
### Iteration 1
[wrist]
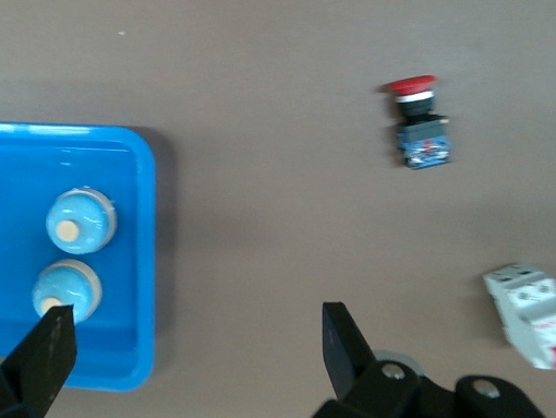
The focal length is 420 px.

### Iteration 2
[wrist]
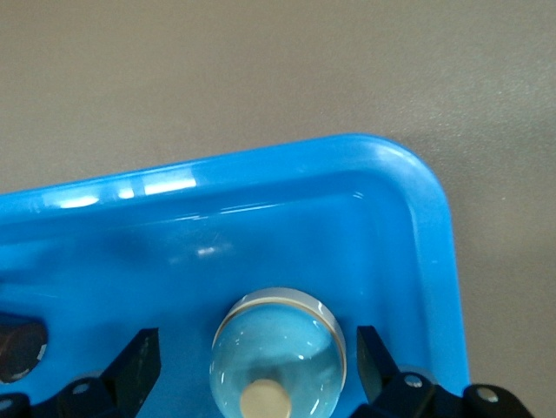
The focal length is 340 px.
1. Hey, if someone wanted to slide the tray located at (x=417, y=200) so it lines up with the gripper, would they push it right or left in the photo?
left
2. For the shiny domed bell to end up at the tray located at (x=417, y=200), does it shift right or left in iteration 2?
right
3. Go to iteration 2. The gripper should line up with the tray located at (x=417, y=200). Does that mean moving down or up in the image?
up
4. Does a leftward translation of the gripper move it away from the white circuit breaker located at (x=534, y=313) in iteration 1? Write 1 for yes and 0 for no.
1
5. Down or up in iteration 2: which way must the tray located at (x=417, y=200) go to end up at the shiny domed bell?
down
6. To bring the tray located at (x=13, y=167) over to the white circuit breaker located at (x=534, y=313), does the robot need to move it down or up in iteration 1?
down
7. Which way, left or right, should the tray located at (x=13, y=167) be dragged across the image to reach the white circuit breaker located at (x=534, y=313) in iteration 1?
right
